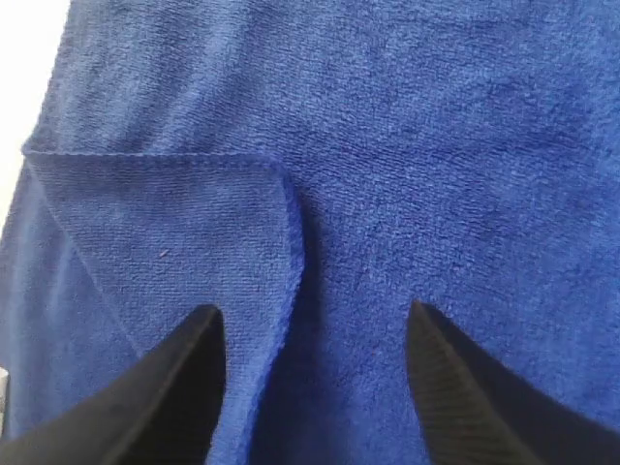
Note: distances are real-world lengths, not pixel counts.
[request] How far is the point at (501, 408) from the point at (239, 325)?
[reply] Around 0.112 m.
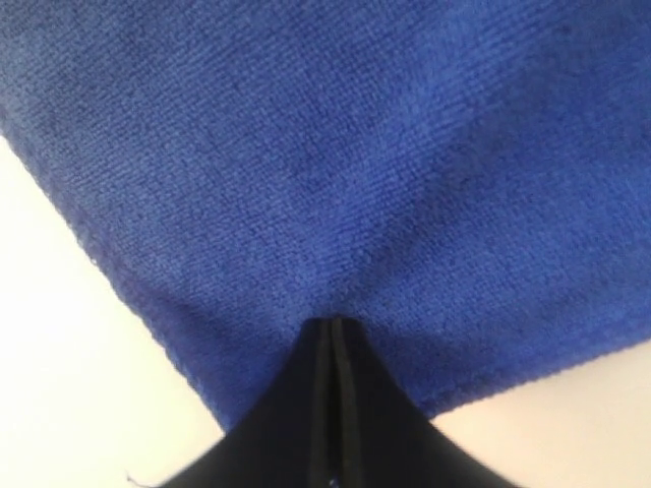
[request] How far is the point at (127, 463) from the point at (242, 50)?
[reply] Around 0.120 m.
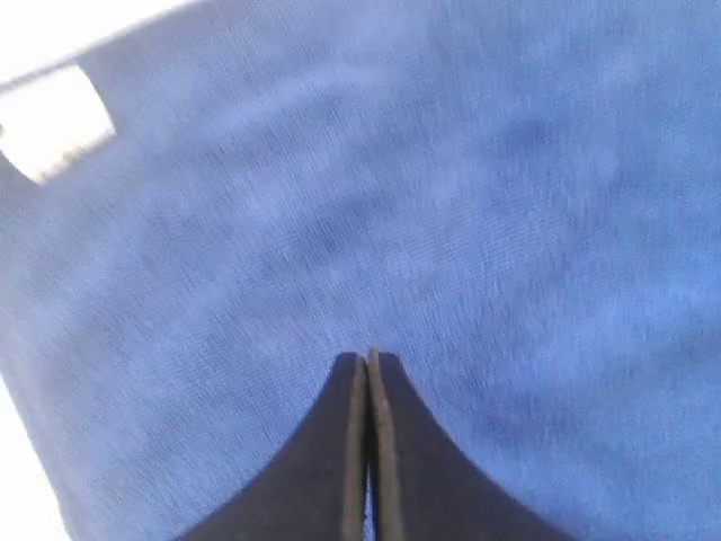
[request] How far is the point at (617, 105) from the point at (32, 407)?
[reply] Around 0.187 m.
